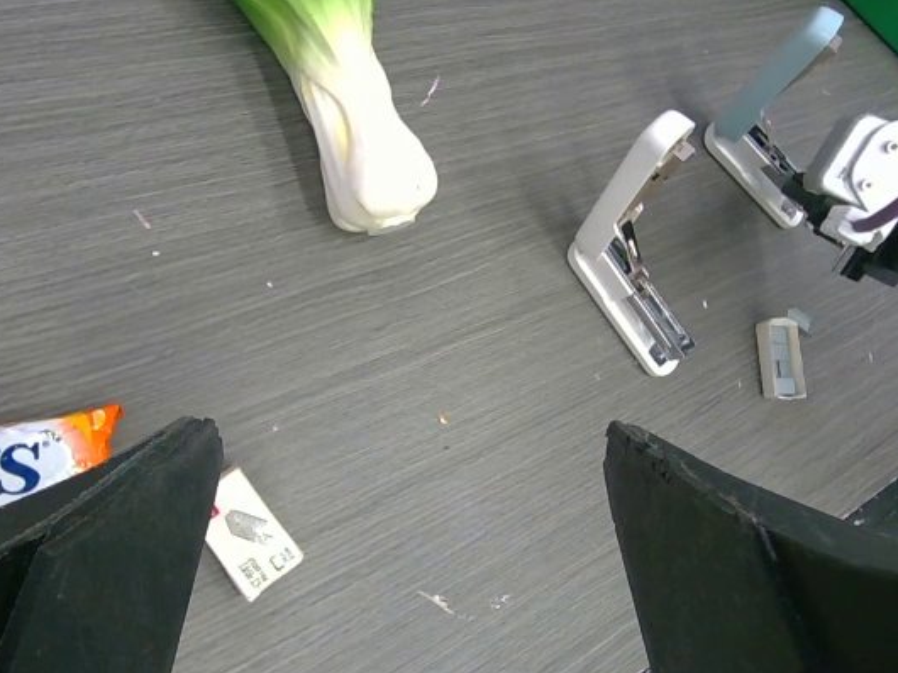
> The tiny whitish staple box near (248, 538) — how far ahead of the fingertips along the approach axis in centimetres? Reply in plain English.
Approximately 4.7 cm.
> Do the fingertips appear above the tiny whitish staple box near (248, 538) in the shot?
Yes.
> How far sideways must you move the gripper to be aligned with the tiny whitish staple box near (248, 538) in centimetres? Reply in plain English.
From here, 7.6 cm to the left.
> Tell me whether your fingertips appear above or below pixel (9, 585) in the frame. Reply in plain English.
In the frame, the fingertips are above pixel (9, 585).
